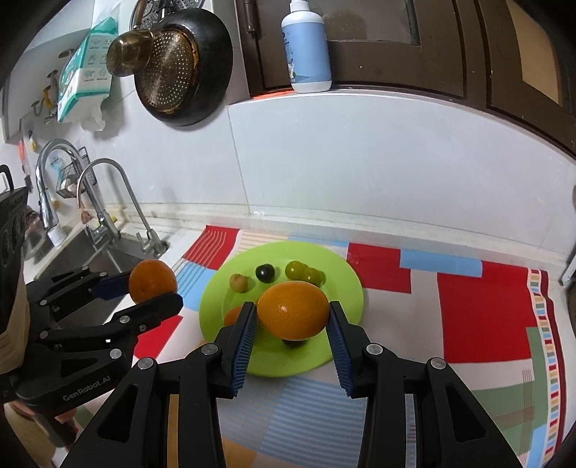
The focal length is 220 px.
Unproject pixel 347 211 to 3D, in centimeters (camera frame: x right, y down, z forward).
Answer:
(8.9, -5.8, 34.0)

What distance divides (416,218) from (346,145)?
153 mm

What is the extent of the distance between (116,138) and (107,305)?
42.1 centimetres

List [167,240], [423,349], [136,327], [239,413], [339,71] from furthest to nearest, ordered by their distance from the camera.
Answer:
[167,240]
[339,71]
[423,349]
[239,413]
[136,327]

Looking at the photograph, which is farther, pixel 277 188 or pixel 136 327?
pixel 277 188

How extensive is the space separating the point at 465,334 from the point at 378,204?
0.756 ft

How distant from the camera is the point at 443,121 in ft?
0.651

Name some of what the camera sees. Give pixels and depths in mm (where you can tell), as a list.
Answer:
- small orange fruit (232, 317)
- dark grape (265, 273): 312 mm
- small tan fruit (239, 282): 301 mm
- green plate (342, 288): 286 mm
- bottle (310, 47)
- patterned cloth (468, 310): 232 mm

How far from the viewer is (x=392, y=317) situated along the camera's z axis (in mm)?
256

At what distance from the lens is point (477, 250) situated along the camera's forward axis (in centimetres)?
26.9

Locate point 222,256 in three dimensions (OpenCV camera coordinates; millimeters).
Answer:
(-124, 15, 386)

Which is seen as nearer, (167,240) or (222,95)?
(222,95)

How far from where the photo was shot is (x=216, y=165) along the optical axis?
364 millimetres

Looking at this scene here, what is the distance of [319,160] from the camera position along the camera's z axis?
30.1cm

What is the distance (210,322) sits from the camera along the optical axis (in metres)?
0.262

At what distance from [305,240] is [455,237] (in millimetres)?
255

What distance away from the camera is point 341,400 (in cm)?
18.7

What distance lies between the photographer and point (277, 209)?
1.264 feet
